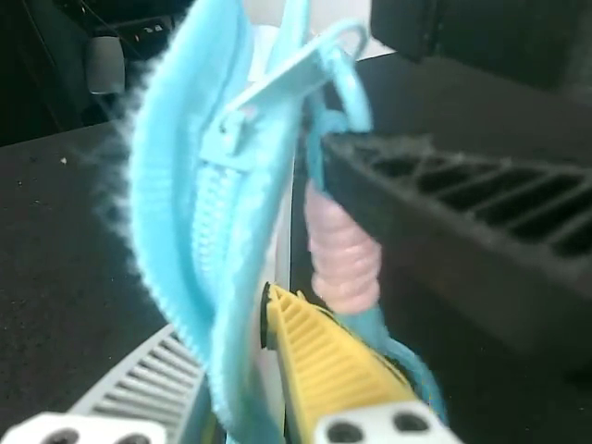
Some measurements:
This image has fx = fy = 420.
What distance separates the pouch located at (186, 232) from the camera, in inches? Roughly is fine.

Approximately 3 inches.

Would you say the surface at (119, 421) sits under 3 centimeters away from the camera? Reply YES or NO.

NO

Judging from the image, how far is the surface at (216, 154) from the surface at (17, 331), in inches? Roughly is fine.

Straight line: 11 inches.

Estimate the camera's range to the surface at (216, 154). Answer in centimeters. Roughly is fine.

I'd say 8 centimeters.

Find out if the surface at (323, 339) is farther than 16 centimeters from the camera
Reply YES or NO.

NO

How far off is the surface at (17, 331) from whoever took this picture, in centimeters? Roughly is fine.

Depth: 28 centimeters.

